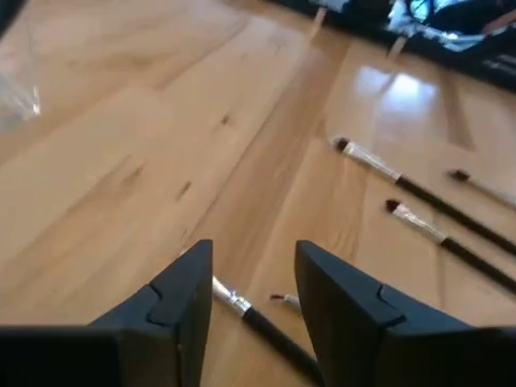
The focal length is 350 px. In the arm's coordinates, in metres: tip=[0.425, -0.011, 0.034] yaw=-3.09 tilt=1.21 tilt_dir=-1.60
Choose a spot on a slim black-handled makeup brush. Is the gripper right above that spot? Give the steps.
Slim black-handled makeup brush: at (345, 146)
Where the gripper would land: (230, 324)
Gap right in the image ≈ 0.083 m
Gap up in the image ≈ 0.139 m
Image right, in the arm's axes = (cos(yaw), sin(yaw)) = (cos(-3.09), sin(-3.09)) = (-0.999, -0.052)
Image up, in the arm's axes = (-sin(yaw), cos(yaw)) = (0.052, -0.999)
Move = gap right × image right + gap up × image up = 0.083 × (-0.999, -0.052) + 0.139 × (0.052, -0.999) = (-0.076, -0.143) m
Target = tip + move = (0.425, -0.011) + (-0.076, -0.143) = (0.349, -0.154) m
Length of the move = √((-0.076)² + (-0.143)²) = 0.162 m
Lined up (within 0.02 m)? 0.162 ≥ 0.02, so no
